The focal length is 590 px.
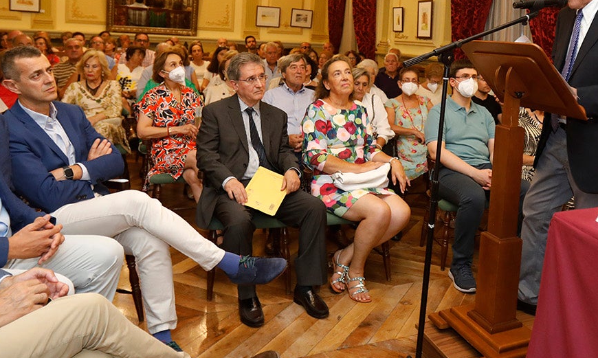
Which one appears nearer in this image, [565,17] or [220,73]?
[565,17]

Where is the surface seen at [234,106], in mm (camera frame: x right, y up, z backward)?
(-383, 433, -3461)

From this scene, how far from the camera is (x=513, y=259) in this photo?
8.29 ft

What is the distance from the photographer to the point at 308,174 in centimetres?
369

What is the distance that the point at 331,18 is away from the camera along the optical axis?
1057cm

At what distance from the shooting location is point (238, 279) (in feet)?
8.85

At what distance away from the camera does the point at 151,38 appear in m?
10.0

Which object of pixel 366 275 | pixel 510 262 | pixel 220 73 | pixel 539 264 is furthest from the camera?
pixel 220 73

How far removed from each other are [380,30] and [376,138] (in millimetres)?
5464

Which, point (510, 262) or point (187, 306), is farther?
point (187, 306)

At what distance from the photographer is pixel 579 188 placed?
9.15 ft

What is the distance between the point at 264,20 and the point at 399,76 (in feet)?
20.7

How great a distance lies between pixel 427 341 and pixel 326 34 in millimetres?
9109

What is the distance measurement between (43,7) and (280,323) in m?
8.19

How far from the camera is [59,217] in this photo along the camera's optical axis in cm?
257

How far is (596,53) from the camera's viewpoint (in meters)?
2.70

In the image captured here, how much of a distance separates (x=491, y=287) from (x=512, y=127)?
0.68 meters

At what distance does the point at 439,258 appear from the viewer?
4.18m

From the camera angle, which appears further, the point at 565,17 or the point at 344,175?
the point at 344,175

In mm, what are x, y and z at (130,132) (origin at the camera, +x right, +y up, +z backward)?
(-1548, 422, -5297)

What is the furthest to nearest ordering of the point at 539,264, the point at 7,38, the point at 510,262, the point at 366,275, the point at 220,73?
1. the point at 7,38
2. the point at 220,73
3. the point at 366,275
4. the point at 539,264
5. the point at 510,262

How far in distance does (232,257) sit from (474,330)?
110cm

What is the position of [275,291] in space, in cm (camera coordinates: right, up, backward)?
(-14, -66, -348)
